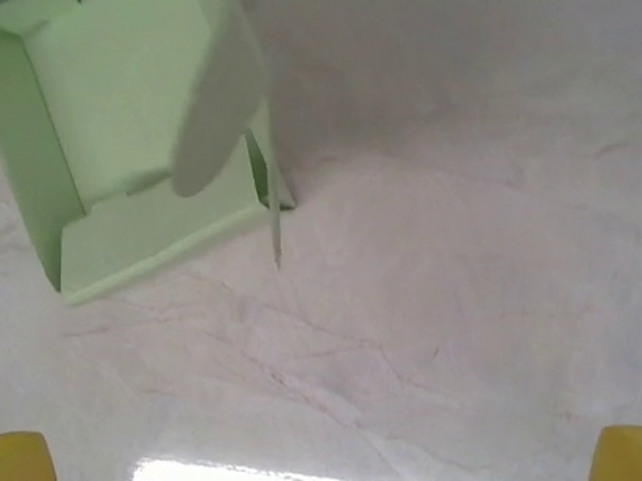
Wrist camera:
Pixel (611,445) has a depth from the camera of 8.9 cm.
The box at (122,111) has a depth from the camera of 29.9 cm.
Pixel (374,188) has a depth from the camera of 26.7 cm.
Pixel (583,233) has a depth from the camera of 24.5 cm.
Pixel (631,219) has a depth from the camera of 24.0 cm.
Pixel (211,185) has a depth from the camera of 25.1 cm.
